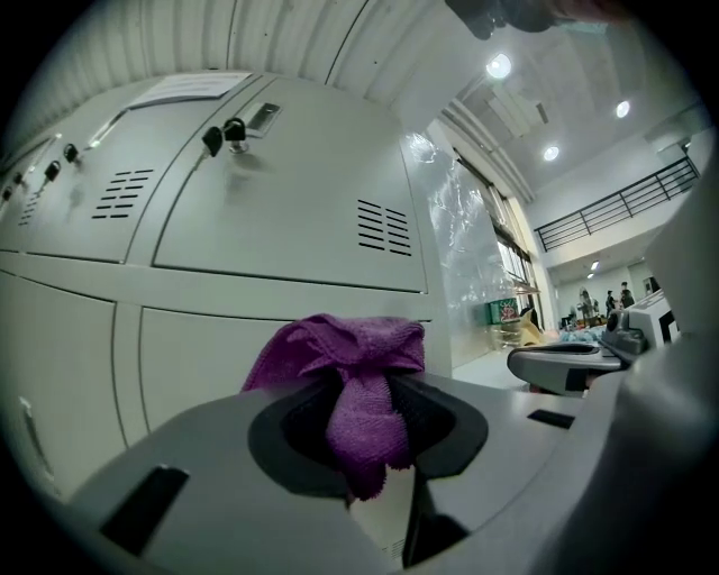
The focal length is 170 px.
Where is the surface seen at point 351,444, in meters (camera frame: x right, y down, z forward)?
(-0.005, 0.083, 0.070)

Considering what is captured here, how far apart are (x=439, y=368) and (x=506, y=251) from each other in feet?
11.92

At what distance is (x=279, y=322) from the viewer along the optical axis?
11.5 centimetres

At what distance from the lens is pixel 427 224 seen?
21.9 cm

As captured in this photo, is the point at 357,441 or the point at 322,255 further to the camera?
the point at 322,255

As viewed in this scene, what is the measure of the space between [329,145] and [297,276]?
0.18 metres

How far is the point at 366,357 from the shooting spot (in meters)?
0.09

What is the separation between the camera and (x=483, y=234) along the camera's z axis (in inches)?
17.25

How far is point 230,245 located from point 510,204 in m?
7.01

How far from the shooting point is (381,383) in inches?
3.71

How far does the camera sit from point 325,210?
0.501 feet

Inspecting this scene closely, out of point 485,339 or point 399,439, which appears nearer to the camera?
point 399,439

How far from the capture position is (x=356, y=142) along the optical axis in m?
0.20

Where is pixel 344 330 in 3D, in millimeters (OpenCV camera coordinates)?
(-10, 26, 98)

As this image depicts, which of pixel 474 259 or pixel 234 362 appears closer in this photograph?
pixel 234 362

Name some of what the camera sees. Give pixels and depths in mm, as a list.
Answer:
- cloth (356,371): 95 mm

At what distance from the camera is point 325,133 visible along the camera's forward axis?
0.18 meters

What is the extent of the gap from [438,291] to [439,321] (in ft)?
0.12
